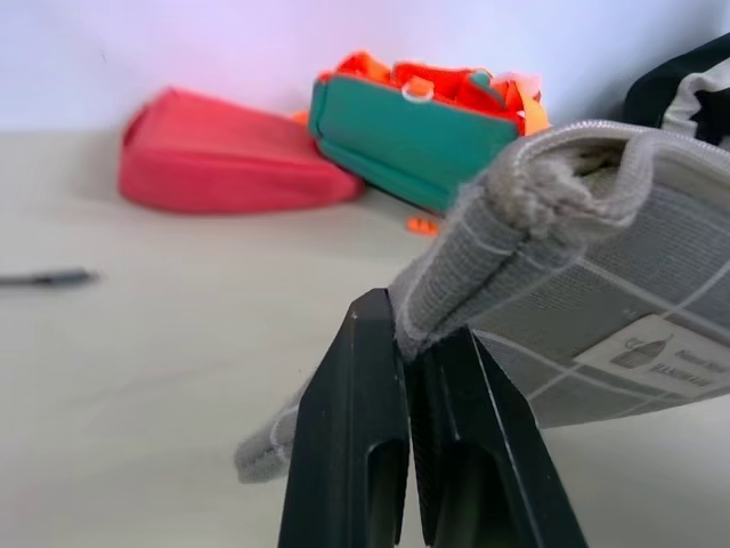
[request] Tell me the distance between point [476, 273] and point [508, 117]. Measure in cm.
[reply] Around 40.5 cm.
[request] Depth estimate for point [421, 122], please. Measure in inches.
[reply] Around 17.4 in.
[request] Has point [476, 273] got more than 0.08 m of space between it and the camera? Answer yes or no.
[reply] No.
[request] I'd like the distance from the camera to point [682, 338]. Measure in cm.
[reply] Around 11.5 cm.
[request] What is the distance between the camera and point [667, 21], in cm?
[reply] Around 83.9 cm.
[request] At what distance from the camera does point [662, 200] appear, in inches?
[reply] Around 3.1 in.
